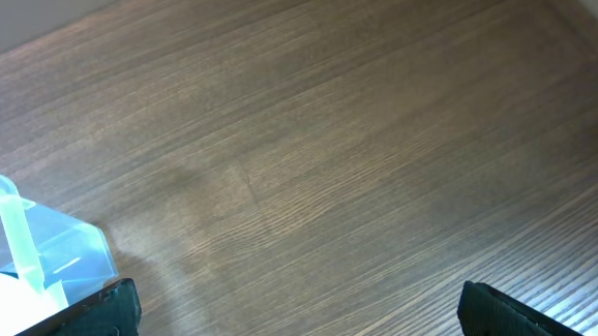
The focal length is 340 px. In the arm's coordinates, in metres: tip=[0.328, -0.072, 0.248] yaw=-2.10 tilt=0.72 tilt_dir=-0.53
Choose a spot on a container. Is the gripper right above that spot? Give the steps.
Container: pixel (45, 247)
Spot straight below the gripper: (307, 280)
Gap right in the picture ≈ -0.211 m
Gap up in the picture ≈ 0.024 m
Picture right, in the arm's axes = (cos(yaw), sin(yaw)) = (cos(-2.10), sin(-2.10)) = (-0.505, -0.863)
Picture up, in the arm's axes = (-sin(yaw), cos(yaw)) = (0.863, -0.505)
Move = gap right · picture right + gap up · picture up = -0.211 · (-0.505, -0.863) + 0.024 · (0.863, -0.505) = (0.127, 0.170) m
Target = tip + move = (0.328, -0.072) + (0.127, 0.170) = (0.455, 0.098) m
Distance to move = √(0.127² + 0.170²) = 0.212 m
Lined up (within 0.02 m)? 0.212 ≥ 0.02, so no
